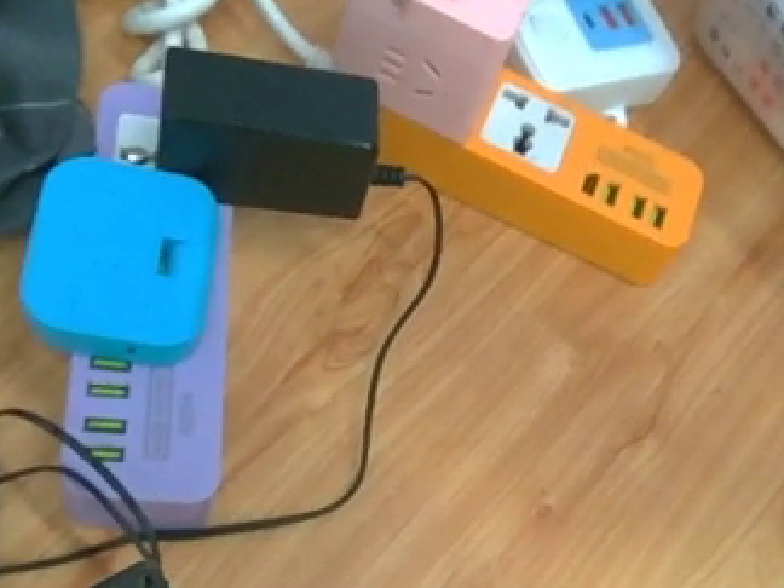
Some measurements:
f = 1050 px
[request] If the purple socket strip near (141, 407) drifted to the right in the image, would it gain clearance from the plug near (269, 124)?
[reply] no
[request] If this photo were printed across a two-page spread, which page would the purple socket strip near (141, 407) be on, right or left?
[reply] left
